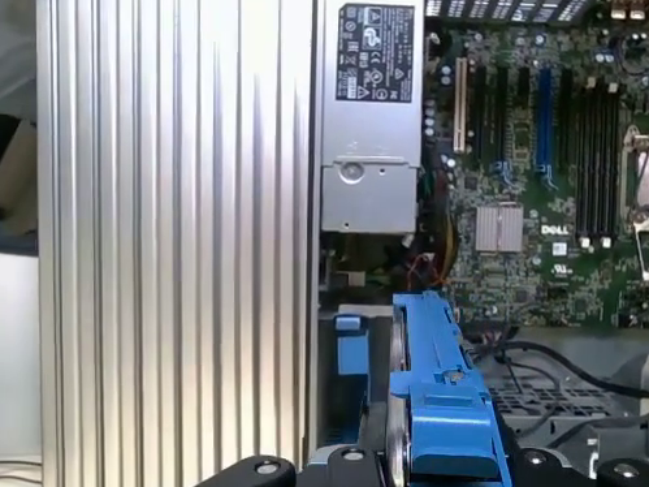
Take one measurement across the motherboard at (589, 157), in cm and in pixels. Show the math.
Actual span ≈ 28.3 cm
Endpoints: (587, 326), (592, 27)
Span in the image = √((592 - 587)² + (326 - 27)²) = 299 px
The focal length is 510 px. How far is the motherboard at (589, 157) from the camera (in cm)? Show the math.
Depth = focal length · actual span / span in the image = 510 · 28.3 / 299 = 48.3 cm
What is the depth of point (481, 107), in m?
0.475
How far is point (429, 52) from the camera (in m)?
0.471
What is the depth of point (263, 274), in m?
0.506
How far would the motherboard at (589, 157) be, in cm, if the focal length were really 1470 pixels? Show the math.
Depth = focal length · actual span / span in the image = 1470 · 28.3 / 299 = 139.1 cm
